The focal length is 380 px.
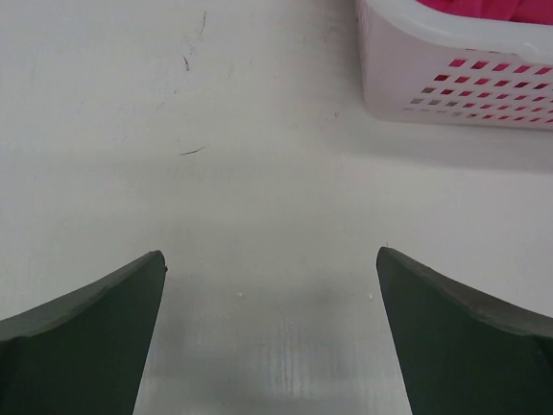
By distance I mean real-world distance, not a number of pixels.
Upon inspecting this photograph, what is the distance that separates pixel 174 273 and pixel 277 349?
0.216ft

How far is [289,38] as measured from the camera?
0.872 feet

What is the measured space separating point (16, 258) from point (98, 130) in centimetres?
8.5

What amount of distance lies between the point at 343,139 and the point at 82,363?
192mm

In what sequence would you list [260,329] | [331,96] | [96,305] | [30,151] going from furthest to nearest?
[331,96] → [30,151] → [260,329] → [96,305]

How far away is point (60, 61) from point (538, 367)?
0.28 metres

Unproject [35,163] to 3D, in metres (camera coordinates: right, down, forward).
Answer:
(-0.138, -0.025, 0.212)

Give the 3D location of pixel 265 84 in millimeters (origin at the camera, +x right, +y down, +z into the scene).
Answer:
(-7, -81, 248)

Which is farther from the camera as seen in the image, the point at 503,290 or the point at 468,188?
the point at 468,188

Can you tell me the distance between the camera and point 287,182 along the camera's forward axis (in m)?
0.22

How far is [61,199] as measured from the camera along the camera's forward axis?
0.20 m

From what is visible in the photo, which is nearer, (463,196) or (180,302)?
(180,302)

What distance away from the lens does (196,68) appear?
9.79 inches

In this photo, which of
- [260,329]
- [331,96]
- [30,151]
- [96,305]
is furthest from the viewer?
[331,96]

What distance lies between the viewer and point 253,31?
0.872 ft

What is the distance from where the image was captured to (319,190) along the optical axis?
0.22 meters

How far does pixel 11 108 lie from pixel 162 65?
0.311 feet

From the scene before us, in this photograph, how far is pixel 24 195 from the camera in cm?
20.4

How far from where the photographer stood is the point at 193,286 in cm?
19.3

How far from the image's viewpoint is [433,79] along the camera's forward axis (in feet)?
0.60

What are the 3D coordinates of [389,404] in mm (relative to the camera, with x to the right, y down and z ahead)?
(55, 96, 179)

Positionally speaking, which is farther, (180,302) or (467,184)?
(467,184)

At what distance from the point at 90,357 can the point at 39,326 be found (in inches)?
0.69
